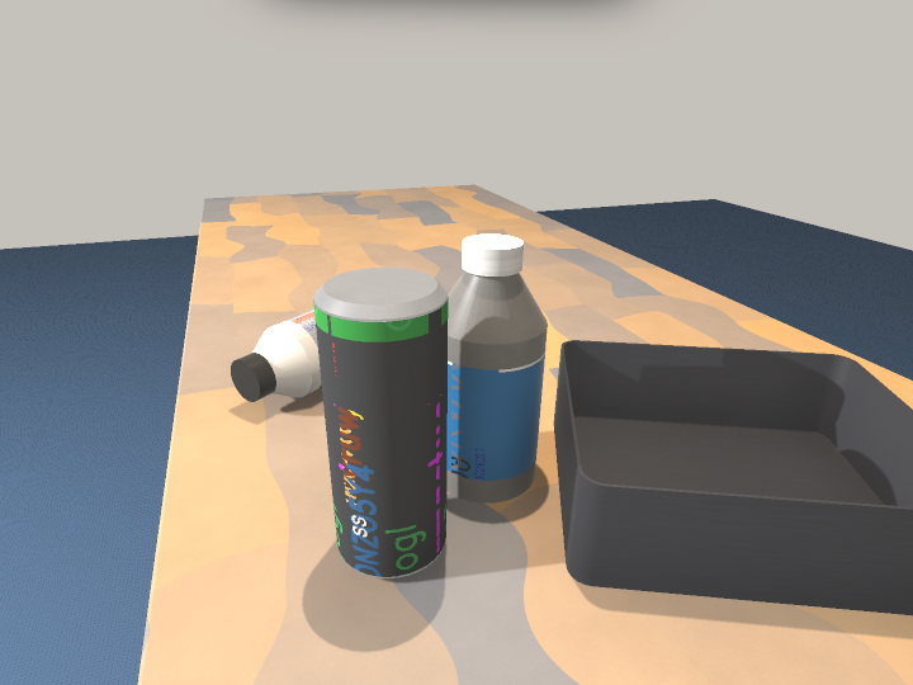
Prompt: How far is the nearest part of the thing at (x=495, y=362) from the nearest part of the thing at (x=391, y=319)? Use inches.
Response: 0.8 inches

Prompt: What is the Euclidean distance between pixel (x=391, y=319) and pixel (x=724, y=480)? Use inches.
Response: 9.1 inches

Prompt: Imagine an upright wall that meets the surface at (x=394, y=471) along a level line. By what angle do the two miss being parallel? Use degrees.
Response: 0 deg

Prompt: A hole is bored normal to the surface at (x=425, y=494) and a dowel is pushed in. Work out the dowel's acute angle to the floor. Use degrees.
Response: 0 deg

